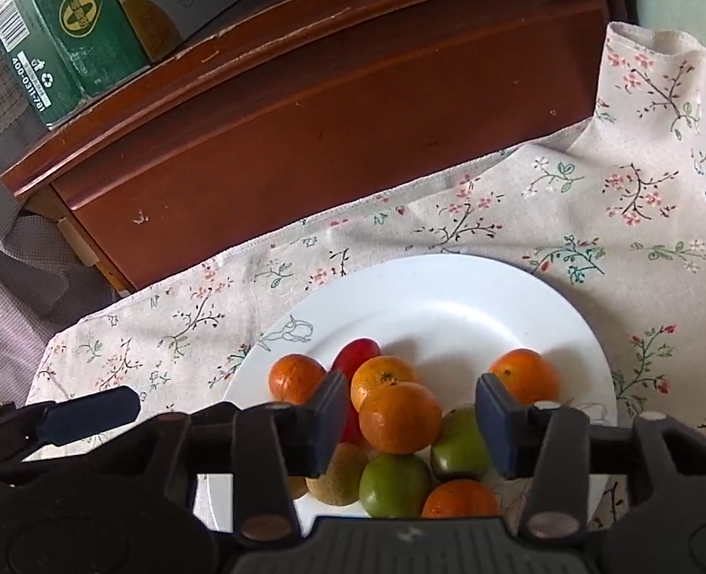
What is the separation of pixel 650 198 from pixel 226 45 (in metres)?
0.268

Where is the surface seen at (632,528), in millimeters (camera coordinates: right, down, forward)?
(36, 32, 50)

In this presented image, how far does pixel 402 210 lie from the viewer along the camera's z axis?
33.9 cm

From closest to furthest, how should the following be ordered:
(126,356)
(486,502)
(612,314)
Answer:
(486,502)
(612,314)
(126,356)

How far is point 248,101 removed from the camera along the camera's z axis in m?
0.291

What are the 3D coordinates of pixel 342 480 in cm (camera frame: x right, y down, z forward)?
(-0.6, 8.2, 19.7)

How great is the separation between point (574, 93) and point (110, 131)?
1.026ft

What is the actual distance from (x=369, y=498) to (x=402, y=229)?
7.54 inches

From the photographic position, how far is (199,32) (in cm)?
29.5

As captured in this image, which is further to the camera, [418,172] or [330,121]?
[418,172]

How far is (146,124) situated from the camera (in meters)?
0.297

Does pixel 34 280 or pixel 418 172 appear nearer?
pixel 418 172

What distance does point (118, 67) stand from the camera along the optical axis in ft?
0.846

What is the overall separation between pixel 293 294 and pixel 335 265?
0.035 m

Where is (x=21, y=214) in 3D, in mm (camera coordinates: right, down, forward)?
(-420, -85, 501)

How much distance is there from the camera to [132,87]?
264mm

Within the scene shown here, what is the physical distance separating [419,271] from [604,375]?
122 millimetres

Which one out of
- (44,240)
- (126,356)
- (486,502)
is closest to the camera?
(486,502)

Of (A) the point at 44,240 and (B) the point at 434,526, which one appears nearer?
(B) the point at 434,526

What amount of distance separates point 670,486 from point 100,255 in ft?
1.419

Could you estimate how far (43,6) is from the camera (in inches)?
8.83

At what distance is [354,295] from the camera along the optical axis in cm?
28.5

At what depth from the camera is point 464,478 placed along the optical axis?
17.8 centimetres
